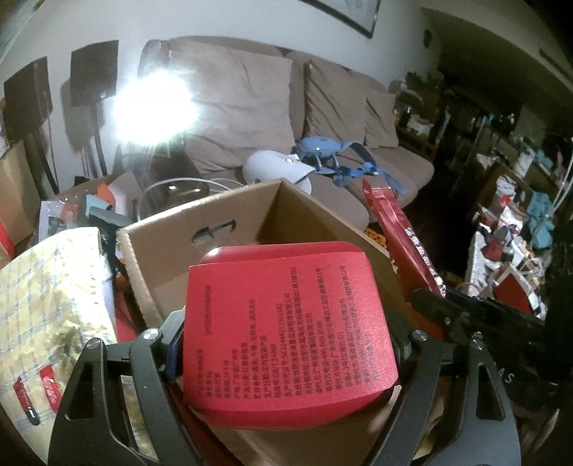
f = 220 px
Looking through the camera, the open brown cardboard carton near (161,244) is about 23.4 cm away.
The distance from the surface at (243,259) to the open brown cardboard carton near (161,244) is 19.7 cm.
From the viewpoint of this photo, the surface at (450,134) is 259.1 cm away.
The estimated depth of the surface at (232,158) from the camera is 70.3 cm.
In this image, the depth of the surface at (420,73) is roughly 212.1 cm.
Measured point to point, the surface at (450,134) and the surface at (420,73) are 112.8 cm apart.
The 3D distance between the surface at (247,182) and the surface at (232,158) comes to 12.1 cm.
